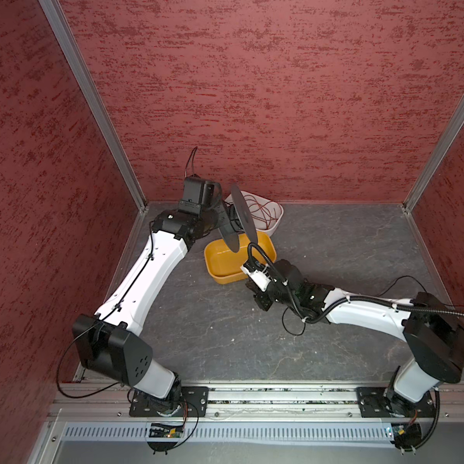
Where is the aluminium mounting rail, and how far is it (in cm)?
(229, 403), 77.3 cm
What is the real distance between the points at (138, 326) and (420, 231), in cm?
116.3
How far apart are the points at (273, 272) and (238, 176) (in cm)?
60.7
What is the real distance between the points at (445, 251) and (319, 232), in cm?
46.4
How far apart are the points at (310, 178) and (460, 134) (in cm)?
53.1
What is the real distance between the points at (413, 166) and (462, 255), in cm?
39.1
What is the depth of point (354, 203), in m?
1.261
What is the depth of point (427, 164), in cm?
108.7
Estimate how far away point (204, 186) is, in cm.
59.9
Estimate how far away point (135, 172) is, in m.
1.155
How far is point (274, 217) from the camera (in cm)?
115.5
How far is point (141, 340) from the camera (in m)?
0.447
